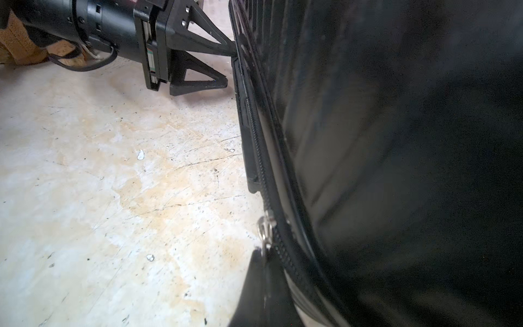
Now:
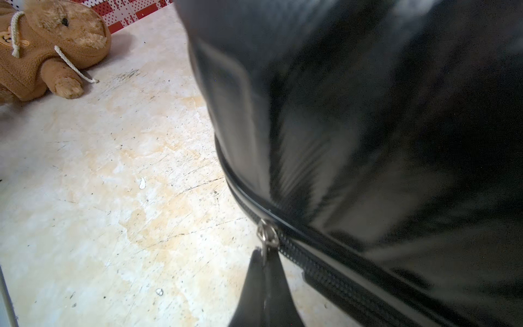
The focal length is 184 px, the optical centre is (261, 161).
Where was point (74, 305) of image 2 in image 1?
[52, 265]
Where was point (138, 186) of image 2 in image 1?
[136, 157]
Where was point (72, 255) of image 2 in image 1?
[55, 215]
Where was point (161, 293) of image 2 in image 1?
[152, 259]
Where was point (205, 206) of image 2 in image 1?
[204, 181]
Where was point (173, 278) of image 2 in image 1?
[166, 245]
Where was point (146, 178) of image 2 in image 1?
[145, 150]
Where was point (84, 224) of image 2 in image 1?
[72, 186]
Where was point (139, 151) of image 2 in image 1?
[140, 125]
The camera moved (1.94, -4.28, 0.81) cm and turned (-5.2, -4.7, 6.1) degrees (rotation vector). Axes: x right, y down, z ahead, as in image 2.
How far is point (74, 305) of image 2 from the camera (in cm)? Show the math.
In image 1: (52, 265)
Lens distortion: small, but non-square pixels can throw off triangulation
Estimated depth ≈ 18.6 cm
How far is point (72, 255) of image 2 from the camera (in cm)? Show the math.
In image 1: (55, 215)
Lens distortion: small, but non-square pixels can throw off triangulation
Estimated depth ≈ 21.0 cm
